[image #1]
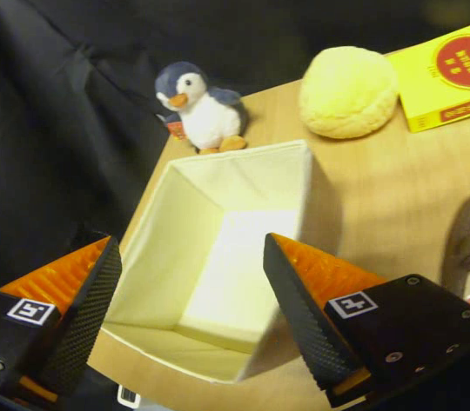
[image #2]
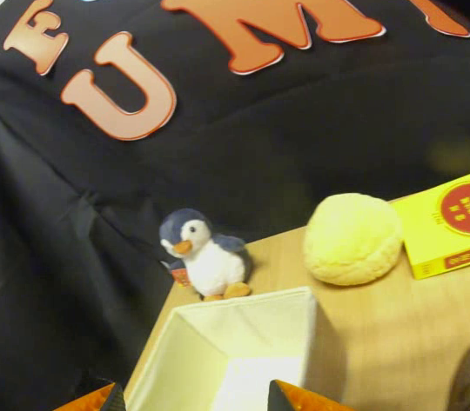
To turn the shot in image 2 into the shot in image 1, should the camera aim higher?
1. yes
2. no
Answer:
2
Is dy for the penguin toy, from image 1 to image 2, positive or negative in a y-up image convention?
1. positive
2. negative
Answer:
2
